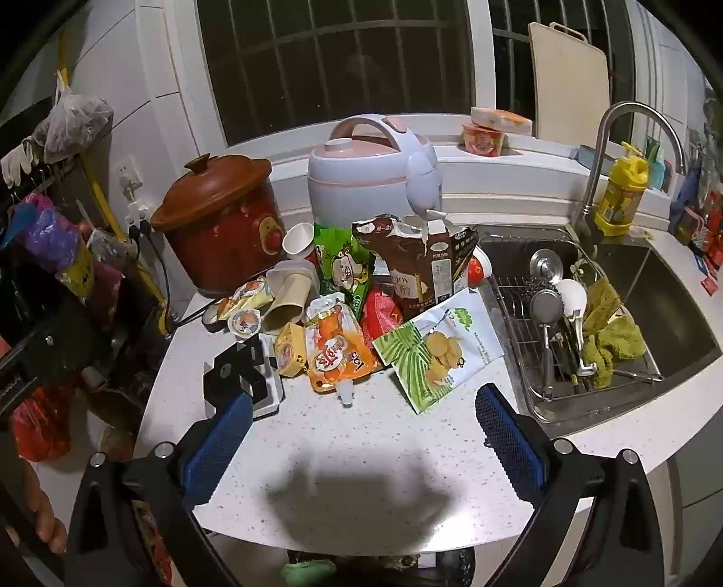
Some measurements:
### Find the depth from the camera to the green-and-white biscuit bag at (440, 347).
Around 30.8 centimeters.

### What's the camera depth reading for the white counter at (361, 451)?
It's roughly 26.4 centimeters from the lens.

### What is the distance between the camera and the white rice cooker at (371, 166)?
Around 30.9 centimeters.

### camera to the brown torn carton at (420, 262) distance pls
Approximately 27.7 centimeters.

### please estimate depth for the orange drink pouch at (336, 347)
It's 31.6 centimeters away.

